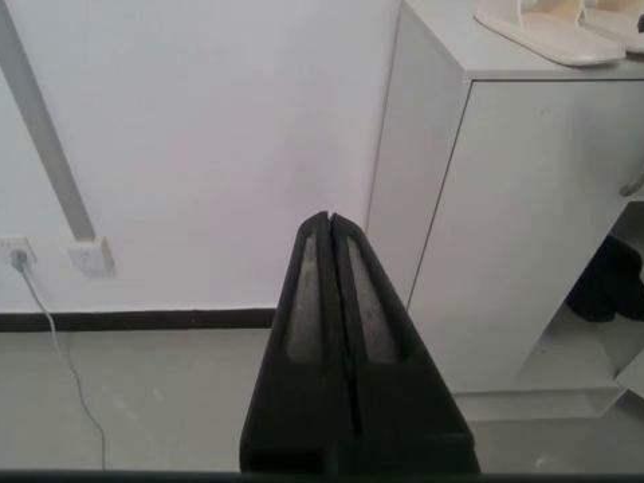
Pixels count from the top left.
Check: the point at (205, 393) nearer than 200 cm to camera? yes
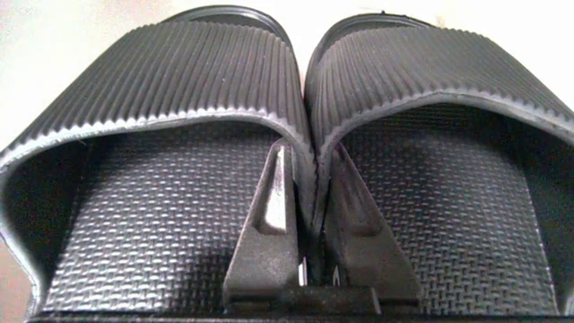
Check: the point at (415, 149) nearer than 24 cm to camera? yes
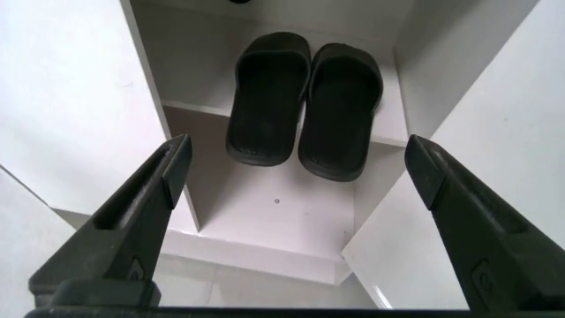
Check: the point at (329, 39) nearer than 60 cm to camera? yes
